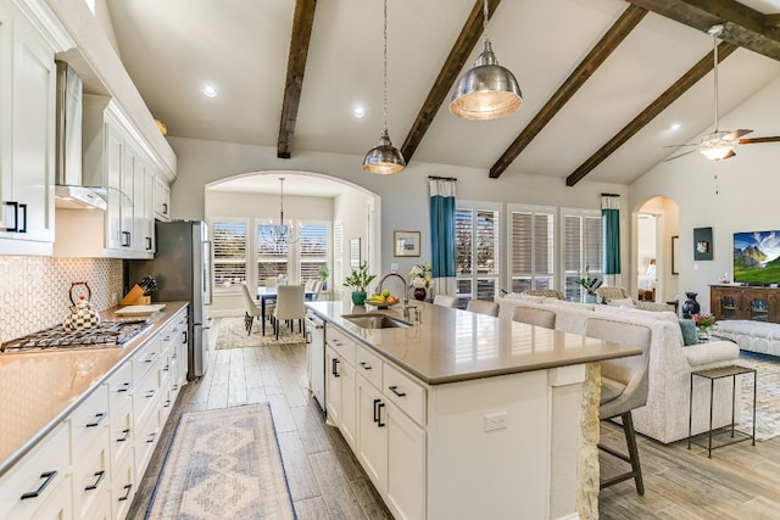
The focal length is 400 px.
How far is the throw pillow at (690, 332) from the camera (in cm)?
336.5
